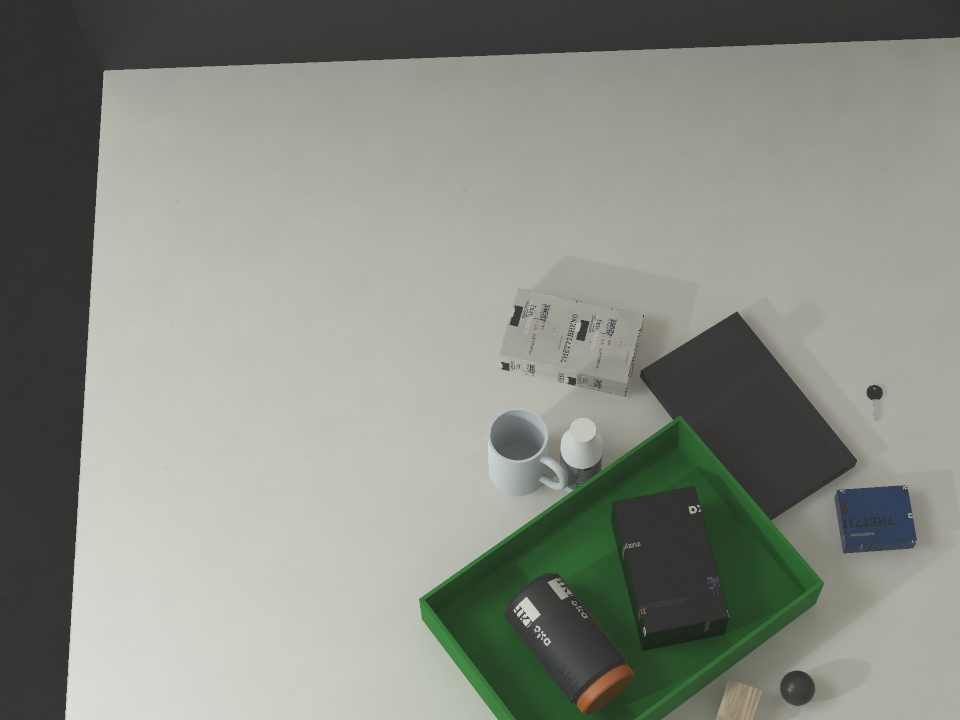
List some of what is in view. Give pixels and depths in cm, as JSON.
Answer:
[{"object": "key", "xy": [875, 398], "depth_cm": 240.6}, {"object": "mug", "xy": [521, 453], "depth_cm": 238.3}]

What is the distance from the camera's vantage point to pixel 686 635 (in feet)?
7.39

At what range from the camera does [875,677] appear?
7.410 feet

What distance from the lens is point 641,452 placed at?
7.622 feet

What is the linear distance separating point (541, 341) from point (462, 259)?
17.4 centimetres

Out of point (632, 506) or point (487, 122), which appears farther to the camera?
point (487, 122)

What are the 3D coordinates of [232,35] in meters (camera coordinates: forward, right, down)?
(2.577, -0.324, -0.425)

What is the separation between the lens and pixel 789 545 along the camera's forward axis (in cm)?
225.1

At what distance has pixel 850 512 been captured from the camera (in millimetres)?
2318

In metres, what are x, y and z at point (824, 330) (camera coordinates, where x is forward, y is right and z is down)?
(2.451, 0.430, -0.037)

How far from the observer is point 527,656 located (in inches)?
89.54

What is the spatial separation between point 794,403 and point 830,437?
0.198ft

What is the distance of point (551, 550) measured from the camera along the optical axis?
91.72 inches

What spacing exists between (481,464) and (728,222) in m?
0.46

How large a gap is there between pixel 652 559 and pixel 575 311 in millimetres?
345

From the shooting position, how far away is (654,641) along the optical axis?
7.376 feet

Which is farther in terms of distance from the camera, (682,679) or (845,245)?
(845,245)
